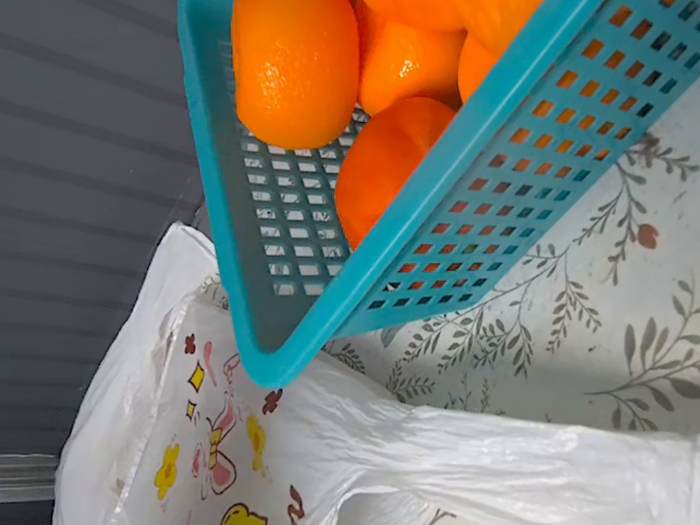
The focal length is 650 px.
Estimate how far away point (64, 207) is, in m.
0.595
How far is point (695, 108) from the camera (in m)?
0.236
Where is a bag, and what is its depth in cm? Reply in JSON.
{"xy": [213, 473], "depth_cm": 46.4}
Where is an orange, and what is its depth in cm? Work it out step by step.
Position in the image: (290, 20)
Edges: (232, 61), (357, 61)
Apparent size = 357 − 232 = 125 px
Real size ≈ 5.5 cm
Distance from the camera = focal length × real size ÷ apparent size = 650 × 5.5 ÷ 125 = 28.6 cm
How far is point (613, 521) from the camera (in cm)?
23.1
